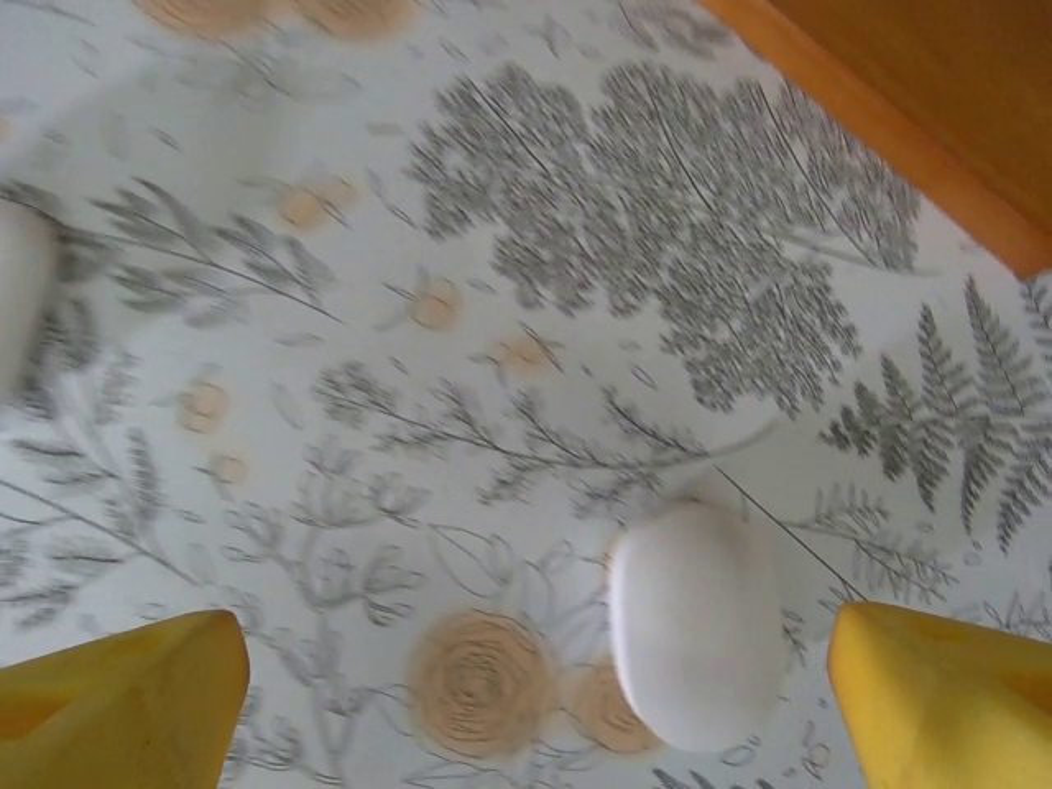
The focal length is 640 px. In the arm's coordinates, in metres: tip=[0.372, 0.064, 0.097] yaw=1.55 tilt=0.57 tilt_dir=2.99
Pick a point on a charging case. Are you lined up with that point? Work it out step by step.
Charging case: pixel (694, 620)
Going straight down, the gripper lands at: (509, 561)
Offset right in the picture ≈ 0.042 m
Offset up in the picture ≈ -0.012 m
Picture right, in the arm's axes = (cos(yaw), sin(yaw)) = (cos(1.55), sin(1.55)) = (0.021, 1.000)
Picture up, in the arm's axes = (-sin(yaw), cos(yaw)) = (-1.000, 0.021)
Move = offset right * picture right + offset up * picture up = 0.042 * (0.021, 1.000) + (-0.012) * (-1.000, 0.021) = (0.013, 0.042) m
New position = tip + move = (0.372, 0.064) + (0.013, 0.042) = (0.385, 0.106) m
Length of the move = sqrt(0.013^2 + 0.042^2) = 0.044 m
Lined up (within 0.02 m)? 0.044 >= 0.02, so no
